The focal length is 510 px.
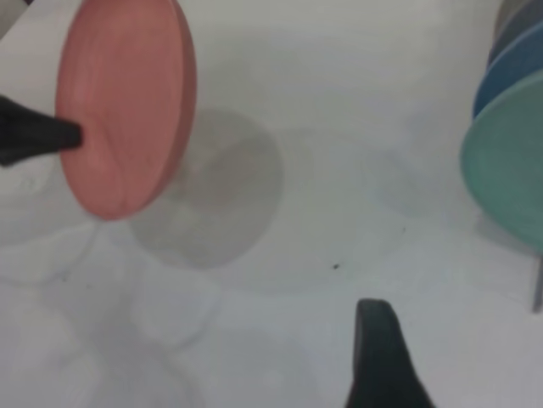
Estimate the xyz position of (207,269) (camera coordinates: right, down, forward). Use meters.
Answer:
(-0.057, 0.058, 0.495)

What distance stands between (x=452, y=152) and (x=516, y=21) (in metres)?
0.156

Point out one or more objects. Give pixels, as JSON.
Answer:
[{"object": "pink plate", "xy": [128, 105]}]

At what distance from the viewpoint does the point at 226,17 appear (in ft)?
2.273

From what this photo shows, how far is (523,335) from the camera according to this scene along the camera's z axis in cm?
36.9

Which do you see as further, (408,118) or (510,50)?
(408,118)

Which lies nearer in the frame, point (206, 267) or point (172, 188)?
point (206, 267)

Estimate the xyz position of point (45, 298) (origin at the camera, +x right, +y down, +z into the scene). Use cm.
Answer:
(-23.4, 9.5, 54.9)

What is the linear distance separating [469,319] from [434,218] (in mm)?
91

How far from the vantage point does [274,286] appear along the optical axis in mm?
459

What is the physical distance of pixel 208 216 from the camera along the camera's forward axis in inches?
20.78

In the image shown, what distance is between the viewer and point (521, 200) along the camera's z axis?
362 mm

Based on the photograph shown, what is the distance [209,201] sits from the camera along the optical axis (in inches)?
21.19

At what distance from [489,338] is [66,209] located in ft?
1.536

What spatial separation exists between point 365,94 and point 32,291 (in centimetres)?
41.1

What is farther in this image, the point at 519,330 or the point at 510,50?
the point at 519,330

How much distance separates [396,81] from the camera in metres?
0.533

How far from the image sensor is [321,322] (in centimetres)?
42.7
